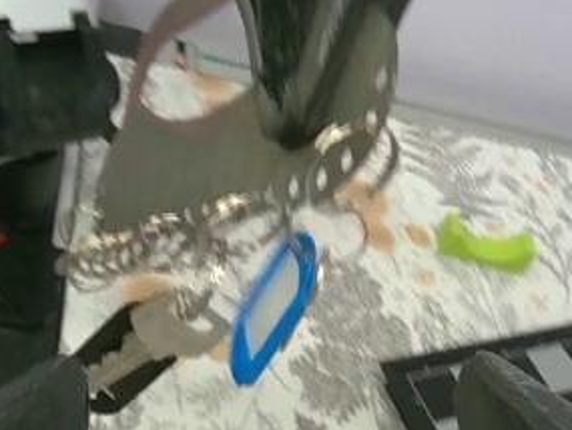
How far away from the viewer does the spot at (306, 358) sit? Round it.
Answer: about 0.57 m
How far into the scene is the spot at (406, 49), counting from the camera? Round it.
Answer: about 0.88 m
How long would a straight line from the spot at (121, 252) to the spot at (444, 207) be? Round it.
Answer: about 0.54 m
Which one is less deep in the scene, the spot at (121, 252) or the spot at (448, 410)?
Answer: the spot at (121, 252)
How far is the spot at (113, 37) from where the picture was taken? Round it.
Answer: about 0.80 m
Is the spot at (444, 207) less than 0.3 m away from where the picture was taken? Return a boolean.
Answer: false
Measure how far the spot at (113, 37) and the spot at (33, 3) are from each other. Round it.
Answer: about 0.33 m
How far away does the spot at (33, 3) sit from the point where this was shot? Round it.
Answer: about 0.47 m
